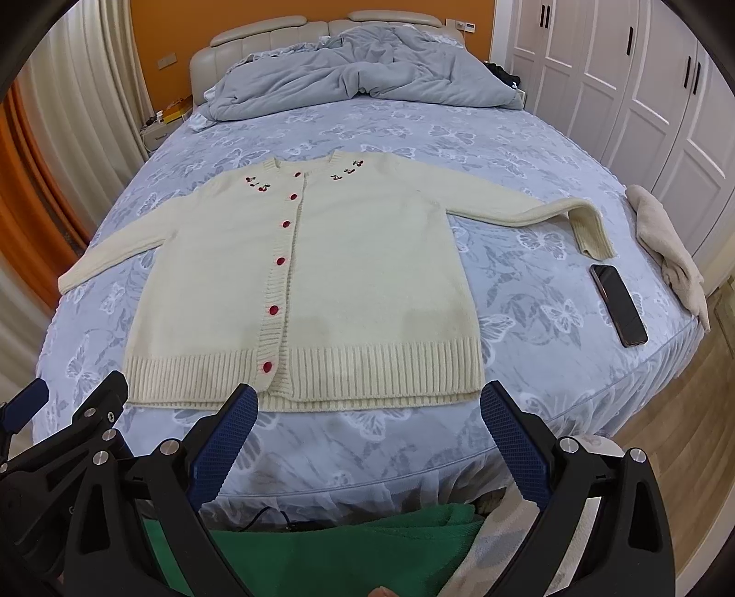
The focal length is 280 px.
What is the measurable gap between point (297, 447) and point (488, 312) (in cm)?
28.0

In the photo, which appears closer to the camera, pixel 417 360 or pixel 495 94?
pixel 417 360

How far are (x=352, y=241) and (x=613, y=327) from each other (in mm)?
445

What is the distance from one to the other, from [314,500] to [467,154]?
74.8 centimetres

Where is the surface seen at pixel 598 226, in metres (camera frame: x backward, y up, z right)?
(-0.411, 0.167, 0.456)

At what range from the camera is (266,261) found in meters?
0.402

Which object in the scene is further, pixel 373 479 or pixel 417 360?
pixel 417 360

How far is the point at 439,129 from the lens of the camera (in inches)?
27.70

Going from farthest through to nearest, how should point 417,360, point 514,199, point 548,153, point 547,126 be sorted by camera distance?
point 547,126
point 548,153
point 514,199
point 417,360

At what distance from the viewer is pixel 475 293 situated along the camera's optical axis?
1.191ft

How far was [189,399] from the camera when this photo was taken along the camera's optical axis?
285 mm

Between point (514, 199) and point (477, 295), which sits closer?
point (477, 295)

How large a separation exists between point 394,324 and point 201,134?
1.055 m

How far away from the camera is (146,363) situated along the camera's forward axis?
307 millimetres

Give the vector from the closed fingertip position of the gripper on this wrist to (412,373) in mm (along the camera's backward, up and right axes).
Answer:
(-178, -33, 47)

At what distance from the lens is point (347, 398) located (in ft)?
0.961

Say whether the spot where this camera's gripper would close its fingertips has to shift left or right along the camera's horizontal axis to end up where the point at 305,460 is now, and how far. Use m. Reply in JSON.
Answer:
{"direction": "left", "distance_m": 0.066}

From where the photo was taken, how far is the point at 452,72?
96.4cm

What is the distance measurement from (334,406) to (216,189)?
0.540 meters

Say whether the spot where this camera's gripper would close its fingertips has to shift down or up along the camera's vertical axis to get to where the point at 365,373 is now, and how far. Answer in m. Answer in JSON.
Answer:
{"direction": "down", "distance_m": 0.033}

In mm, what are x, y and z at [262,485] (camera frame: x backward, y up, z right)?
(-253, -190, -115)

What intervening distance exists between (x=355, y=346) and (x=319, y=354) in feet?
0.136

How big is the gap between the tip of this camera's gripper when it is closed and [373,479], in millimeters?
189

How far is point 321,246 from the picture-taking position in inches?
16.41

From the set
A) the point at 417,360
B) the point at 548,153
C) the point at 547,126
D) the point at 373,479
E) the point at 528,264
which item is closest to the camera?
the point at 373,479

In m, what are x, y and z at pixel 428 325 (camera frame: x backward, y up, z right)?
(-0.340, -0.018, 0.073)

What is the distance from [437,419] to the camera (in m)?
0.281
